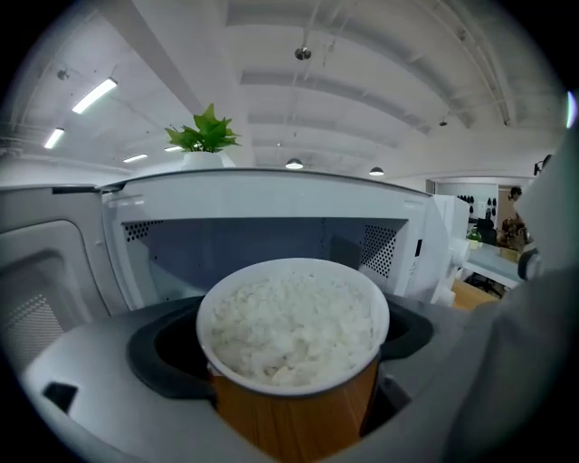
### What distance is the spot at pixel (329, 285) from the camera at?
about 0.087 metres

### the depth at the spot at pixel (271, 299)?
about 0.085 metres

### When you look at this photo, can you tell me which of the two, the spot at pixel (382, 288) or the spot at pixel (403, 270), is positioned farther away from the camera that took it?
the spot at pixel (382, 288)

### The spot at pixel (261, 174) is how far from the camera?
about 0.080 metres

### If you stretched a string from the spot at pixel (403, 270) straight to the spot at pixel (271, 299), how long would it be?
about 0.158 metres

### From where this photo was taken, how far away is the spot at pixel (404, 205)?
about 0.114 metres

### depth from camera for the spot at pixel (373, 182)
about 0.099 metres

